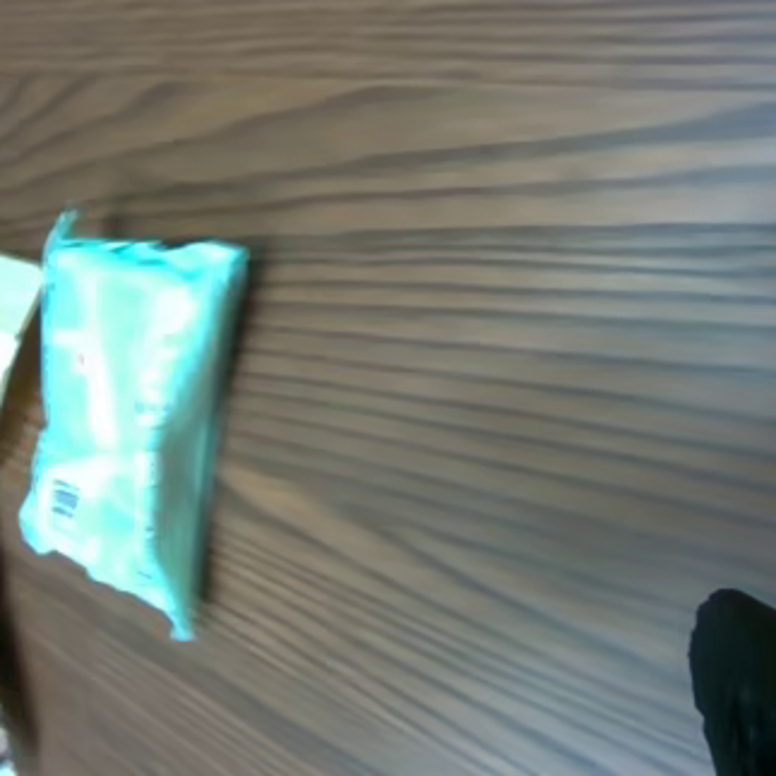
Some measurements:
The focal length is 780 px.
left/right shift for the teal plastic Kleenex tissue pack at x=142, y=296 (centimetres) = left: 5.3
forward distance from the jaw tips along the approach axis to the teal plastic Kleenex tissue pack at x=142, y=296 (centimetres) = 14.3
